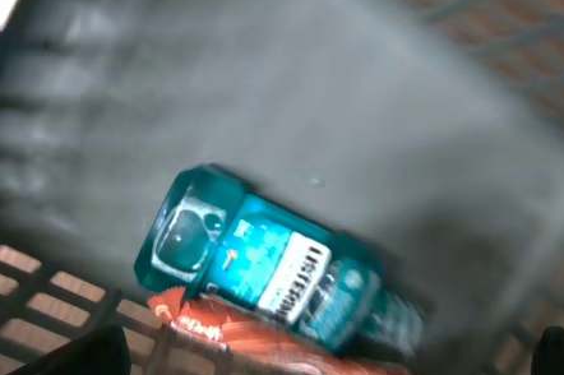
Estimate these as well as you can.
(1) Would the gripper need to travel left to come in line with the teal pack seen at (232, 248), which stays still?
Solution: yes
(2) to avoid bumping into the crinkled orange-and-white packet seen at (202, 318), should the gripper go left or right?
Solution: right
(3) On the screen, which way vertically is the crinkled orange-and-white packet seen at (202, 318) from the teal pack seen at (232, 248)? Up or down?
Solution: down
